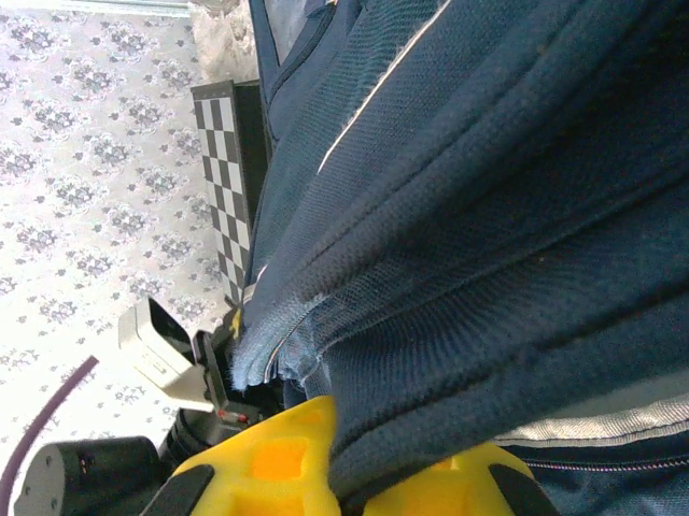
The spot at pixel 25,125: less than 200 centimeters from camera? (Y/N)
Y
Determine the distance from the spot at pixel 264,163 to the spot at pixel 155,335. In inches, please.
13.4 inches
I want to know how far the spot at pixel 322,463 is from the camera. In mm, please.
64 millimeters
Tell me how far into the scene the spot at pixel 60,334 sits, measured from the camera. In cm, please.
65.9 centimeters
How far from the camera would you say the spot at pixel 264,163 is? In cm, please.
53.8 centimeters
